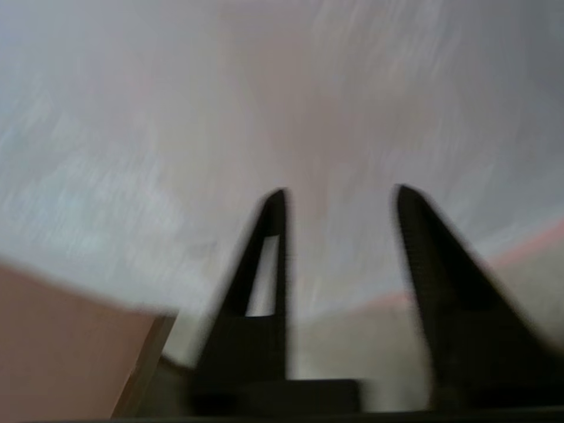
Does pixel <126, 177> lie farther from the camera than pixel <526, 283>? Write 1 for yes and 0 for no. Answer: 0
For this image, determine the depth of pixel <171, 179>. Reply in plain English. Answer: The depth is 22.0 cm.
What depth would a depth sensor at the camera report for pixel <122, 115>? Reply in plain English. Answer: The depth is 20.3 cm.
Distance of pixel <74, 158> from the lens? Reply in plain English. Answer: 21.3 cm or so.
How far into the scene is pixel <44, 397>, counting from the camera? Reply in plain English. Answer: It's about 32.0 cm away.
